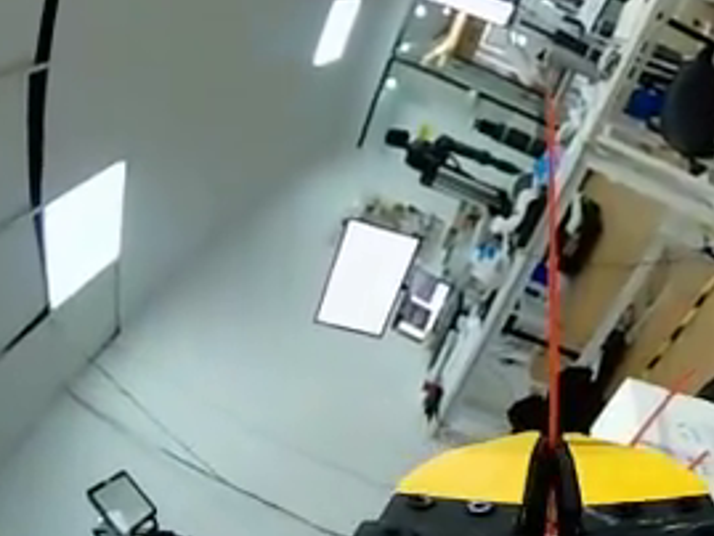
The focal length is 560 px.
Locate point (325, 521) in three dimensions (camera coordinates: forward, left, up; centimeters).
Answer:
(270.7, 24.9, -129.1)

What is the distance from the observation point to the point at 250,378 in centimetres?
339.1

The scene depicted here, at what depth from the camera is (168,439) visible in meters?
2.855

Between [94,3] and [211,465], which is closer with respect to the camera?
[94,3]

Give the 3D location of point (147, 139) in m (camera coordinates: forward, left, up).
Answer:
(2.891, 1.195, 0.638)

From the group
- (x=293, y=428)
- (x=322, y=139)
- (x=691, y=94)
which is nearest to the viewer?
(x=691, y=94)

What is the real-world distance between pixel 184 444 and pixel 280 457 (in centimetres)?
53.2

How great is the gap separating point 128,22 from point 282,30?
167.8 centimetres

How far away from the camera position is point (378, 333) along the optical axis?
9.387ft

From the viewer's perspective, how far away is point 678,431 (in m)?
0.324

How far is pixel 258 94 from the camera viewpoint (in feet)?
12.887

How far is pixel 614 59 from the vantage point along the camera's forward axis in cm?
151.7

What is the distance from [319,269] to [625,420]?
4.194m

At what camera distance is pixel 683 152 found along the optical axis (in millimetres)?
1080

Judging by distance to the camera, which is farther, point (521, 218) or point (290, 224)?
point (290, 224)

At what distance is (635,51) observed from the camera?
1.431 metres

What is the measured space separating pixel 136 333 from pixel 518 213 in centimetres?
259.4

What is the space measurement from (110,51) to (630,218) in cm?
307.2

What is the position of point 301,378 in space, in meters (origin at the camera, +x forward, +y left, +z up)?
(3.511, 0.378, -0.687)

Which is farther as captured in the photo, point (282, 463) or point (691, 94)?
point (282, 463)

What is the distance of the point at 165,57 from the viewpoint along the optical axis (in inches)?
104.70

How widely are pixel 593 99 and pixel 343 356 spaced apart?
2534 millimetres

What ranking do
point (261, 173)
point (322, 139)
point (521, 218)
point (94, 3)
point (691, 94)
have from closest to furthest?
point (691, 94)
point (521, 218)
point (94, 3)
point (261, 173)
point (322, 139)
